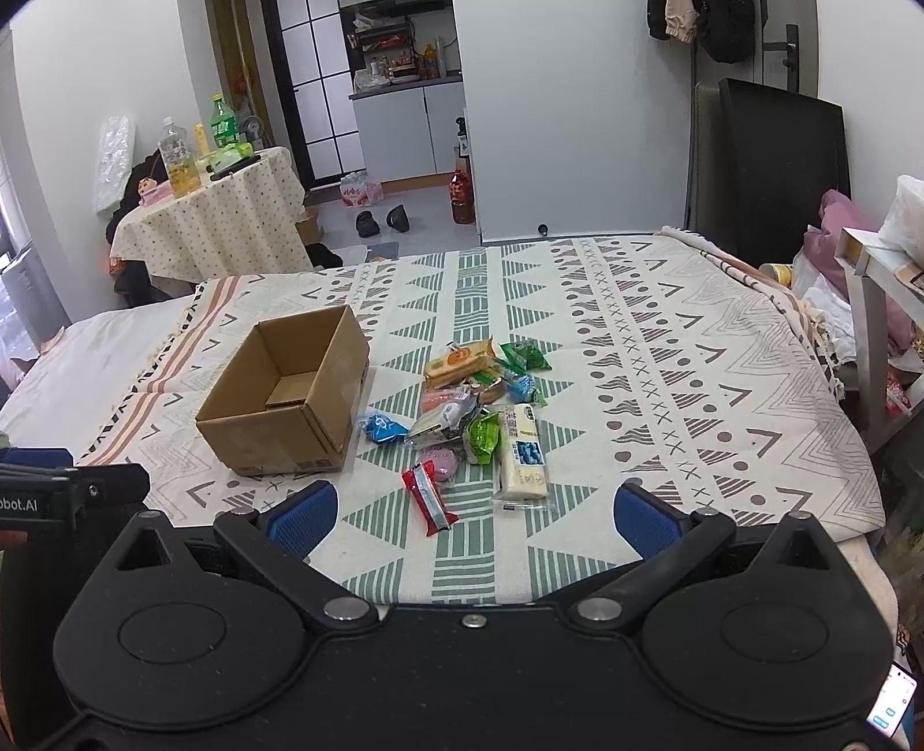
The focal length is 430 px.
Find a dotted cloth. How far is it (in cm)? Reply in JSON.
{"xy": [235, 225], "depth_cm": 94.5}
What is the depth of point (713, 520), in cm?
8.0
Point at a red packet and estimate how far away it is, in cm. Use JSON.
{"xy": [421, 478], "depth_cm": 39.7}
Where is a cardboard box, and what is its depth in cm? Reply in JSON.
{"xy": [306, 428], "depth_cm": 39.2}
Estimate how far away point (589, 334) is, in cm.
58.8
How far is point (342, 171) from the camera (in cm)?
310.8
